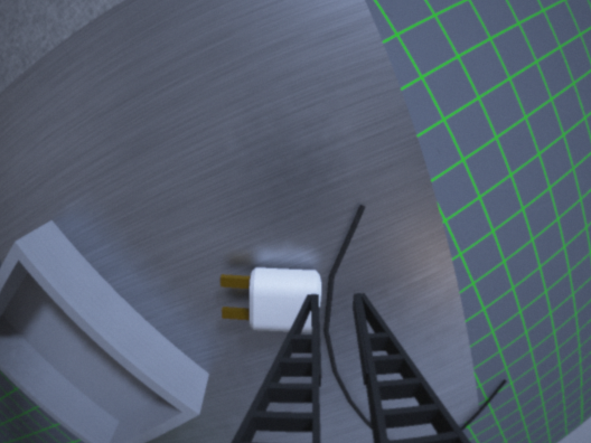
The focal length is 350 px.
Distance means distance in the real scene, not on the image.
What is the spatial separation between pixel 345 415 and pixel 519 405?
0.635 ft

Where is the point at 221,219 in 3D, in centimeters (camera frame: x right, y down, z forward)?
(-4.3, -0.1, 19.6)

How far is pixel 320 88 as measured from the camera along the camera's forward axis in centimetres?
17.4

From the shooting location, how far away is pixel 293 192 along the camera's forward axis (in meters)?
0.192

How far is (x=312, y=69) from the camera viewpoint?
17.1 cm

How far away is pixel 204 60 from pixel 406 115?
116 millimetres

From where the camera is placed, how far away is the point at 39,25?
73.3cm

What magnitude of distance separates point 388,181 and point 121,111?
0.159 m

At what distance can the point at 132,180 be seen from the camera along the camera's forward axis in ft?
0.612

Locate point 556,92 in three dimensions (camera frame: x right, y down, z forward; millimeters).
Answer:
(177, -86, 176)

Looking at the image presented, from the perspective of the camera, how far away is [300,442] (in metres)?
0.262

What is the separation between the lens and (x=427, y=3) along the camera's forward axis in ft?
0.524

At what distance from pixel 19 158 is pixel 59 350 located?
152mm

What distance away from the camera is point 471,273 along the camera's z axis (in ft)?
0.704
